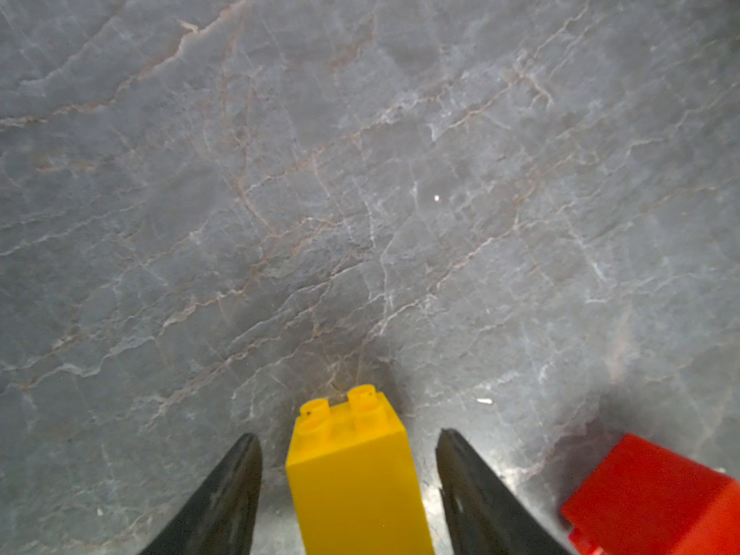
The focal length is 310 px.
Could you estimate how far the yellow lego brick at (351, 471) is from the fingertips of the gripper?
The yellow lego brick at (351, 471) is located 1.7 centimeters from the end effector's fingertips.
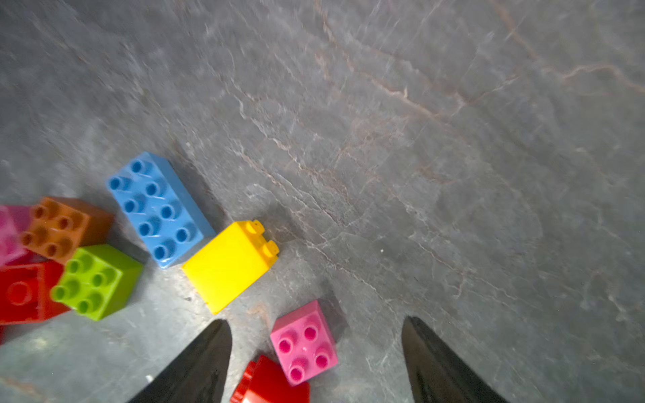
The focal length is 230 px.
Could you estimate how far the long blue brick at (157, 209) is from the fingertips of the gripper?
The long blue brick at (157, 209) is located 11.7 centimeters from the end effector's fingertips.
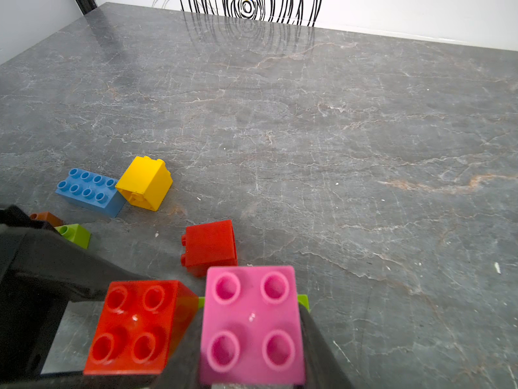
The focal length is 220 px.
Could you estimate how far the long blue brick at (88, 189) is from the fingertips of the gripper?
The long blue brick at (88, 189) is located 21.3 centimeters from the end effector's fingertips.
